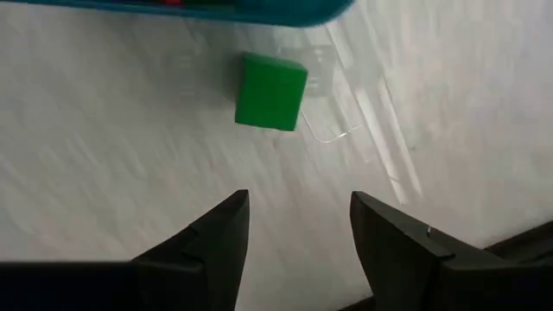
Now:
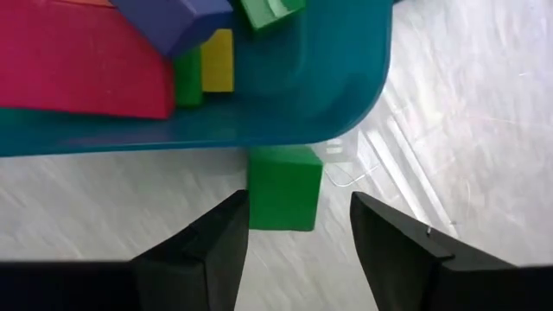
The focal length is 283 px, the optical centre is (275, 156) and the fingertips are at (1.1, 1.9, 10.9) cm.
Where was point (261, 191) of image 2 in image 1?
[250, 89]
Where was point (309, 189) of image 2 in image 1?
[294, 95]
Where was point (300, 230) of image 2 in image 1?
[282, 128]
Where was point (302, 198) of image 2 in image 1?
[288, 102]
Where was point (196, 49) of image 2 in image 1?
out of view
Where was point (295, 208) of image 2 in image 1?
[280, 110]
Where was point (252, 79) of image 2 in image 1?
out of view
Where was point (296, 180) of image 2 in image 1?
[284, 83]
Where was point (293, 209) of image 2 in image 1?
[278, 111]
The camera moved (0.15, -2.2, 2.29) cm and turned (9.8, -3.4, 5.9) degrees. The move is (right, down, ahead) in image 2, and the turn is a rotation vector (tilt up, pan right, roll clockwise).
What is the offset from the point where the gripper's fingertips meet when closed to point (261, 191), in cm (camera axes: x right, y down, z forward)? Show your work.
Match in image 1: (250, 89)
Lens distortion: small
Without the rotation = (250, 89) rotated by (-9.8, 3.4, -5.9) degrees = (263, 141)
Shift in y = 141 - 191 = -50 px
Pixels from centre = 141 - 156 = -15 px
Depth = (focal length * move down - pixels from centre * move ahead) / shift = (283 * (-2.2) - (-15) * 2.29) / (-50) = (-622.6 - (-34.35)) / (-50) = -588.25 / (-50) = 11.8 cm
Right of the camera = (x - centre x) * depth / focal length = (261 - 275) * 11.8 / 283 = -0.6 cm
Down from the camera = (y - centre y) * depth / focal length = (191 - 156) * 11.8 / 283 = 1.5 cm
Offset = (right, down, depth) - fingertips = (-0.6, 1.5, 11.8) - (1.1, 1.9, 10.9) = (-1.7, -0.4, 0.9) cm
Between the fingers? maybe
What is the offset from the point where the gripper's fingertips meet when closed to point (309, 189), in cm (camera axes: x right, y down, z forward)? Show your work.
Match in image 1: (294, 95)
Lens distortion: small
Without the rotation = (294, 95) rotated by (-9.8, 3.4, -5.9) degrees = (307, 142)
Shift in y = 142 - 189 = -47 px
Pixels from centre = 142 - 156 = -14 px
Depth = (focal length * move down - pixels from centre * move ahead) / shift = (283 * (-2.2) - (-14) * 2.29) / (-47) = (-622.6 - (-32.06)) / (-47) = -590.54 / (-47) = 12.6 cm
Right of the camera = (x - centre x) * depth / focal length = (309 - 275) * 12.6 / 283 = 1.5 cm
Down from the camera = (y - centre y) * depth / focal length = (189 - 156) * 12.6 / 283 = 1.5 cm
Offset = (right, down, depth) - fingertips = (1.5, 1.5, 12.6) - (1.1, 1.9, 10.9) = (0.4, -0.4, 1.7) cm
Between the fingers? no
